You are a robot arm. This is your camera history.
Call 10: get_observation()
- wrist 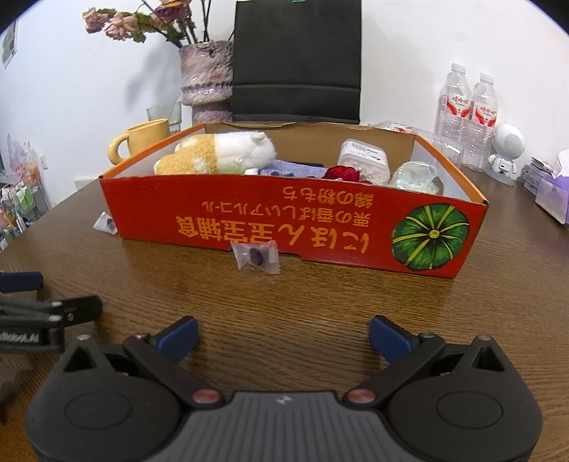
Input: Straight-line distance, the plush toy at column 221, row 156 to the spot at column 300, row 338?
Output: approximately 21.3 cm
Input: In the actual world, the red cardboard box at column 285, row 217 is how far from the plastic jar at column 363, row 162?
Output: approximately 15.3 cm
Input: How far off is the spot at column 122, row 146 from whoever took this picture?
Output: approximately 76.0 cm
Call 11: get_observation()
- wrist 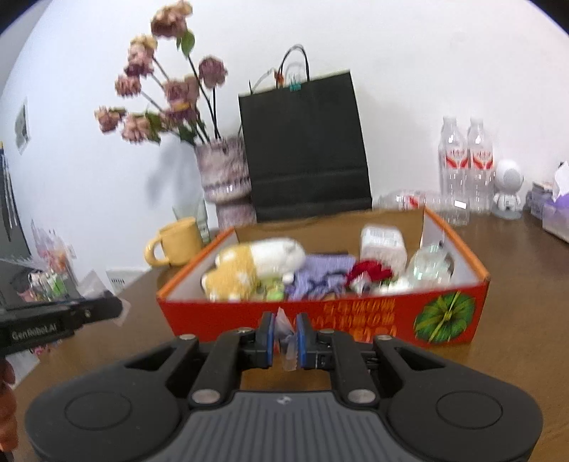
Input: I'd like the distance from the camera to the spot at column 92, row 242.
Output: approximately 108.9 cm
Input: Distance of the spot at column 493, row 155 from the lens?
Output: approximately 45.2 cm
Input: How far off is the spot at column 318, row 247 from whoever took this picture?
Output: approximately 43.4 cm
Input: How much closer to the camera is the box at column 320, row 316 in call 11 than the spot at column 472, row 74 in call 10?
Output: 14.1 cm
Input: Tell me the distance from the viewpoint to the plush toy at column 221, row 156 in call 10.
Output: approximately 27.1 cm
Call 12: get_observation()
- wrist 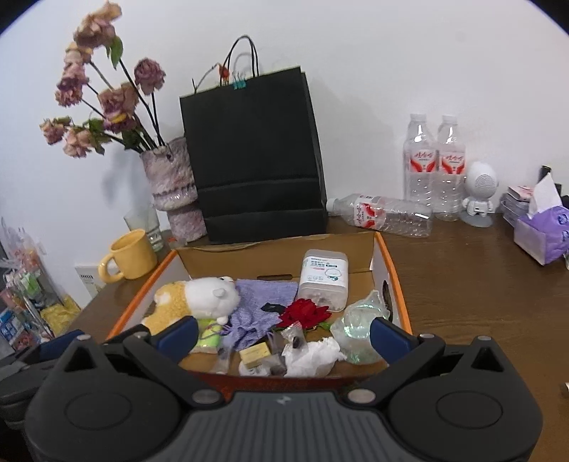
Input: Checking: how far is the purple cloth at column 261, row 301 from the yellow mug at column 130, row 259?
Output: approximately 32.1 cm
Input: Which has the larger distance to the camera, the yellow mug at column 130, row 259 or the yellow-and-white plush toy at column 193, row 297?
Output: the yellow mug
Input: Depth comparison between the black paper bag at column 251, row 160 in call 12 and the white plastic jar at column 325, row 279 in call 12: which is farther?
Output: the black paper bag
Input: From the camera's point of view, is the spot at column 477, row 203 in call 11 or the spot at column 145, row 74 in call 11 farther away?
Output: the spot at column 477, row 203 in call 11
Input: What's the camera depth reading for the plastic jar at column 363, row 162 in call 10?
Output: approximately 27.9 cm
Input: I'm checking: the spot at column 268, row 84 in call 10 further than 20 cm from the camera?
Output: yes
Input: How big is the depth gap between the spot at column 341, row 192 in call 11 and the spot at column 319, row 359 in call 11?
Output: approximately 42.5 cm
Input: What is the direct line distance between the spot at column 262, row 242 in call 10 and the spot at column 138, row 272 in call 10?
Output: approximately 11.0 cm
